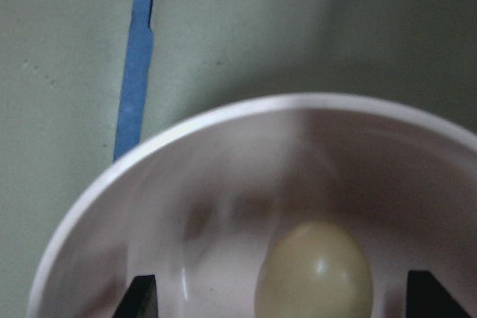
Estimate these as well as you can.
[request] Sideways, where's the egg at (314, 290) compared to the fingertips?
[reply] 0.011 m to the right, roughly.
